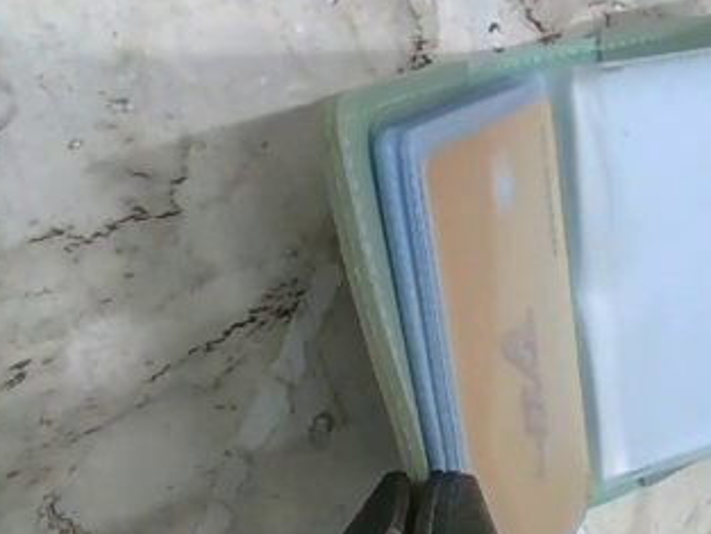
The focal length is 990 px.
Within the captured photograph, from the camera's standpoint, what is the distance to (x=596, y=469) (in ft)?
0.641

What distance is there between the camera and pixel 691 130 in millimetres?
193

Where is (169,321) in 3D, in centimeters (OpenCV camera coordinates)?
(-2.8, 0.9, 15.6)

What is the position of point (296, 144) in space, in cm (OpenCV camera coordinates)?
(-0.9, -2.0, 16.9)

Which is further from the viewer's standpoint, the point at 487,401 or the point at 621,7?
the point at 621,7

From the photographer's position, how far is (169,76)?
0.154 m

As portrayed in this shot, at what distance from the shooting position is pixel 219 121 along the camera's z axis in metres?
0.160

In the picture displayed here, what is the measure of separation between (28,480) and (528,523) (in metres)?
0.083

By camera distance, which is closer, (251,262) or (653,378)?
(251,262)

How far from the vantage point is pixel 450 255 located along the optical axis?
149 millimetres

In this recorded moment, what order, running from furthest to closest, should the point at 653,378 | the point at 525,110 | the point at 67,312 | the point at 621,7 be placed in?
1. the point at 621,7
2. the point at 653,378
3. the point at 525,110
4. the point at 67,312

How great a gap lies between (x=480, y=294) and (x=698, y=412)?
0.078m

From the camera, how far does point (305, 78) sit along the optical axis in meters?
0.169

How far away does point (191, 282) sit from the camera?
6.22 inches

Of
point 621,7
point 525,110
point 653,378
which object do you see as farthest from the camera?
point 621,7

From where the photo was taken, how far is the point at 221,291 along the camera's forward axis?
16.2 cm

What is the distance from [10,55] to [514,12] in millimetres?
99

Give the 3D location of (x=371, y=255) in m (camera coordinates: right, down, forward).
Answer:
(0.003, -0.001, 0.138)

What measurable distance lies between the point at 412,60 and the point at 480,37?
0.059 feet

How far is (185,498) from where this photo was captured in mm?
159

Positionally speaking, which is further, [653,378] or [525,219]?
[653,378]

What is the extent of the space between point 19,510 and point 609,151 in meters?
0.120

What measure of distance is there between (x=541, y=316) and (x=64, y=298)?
81mm
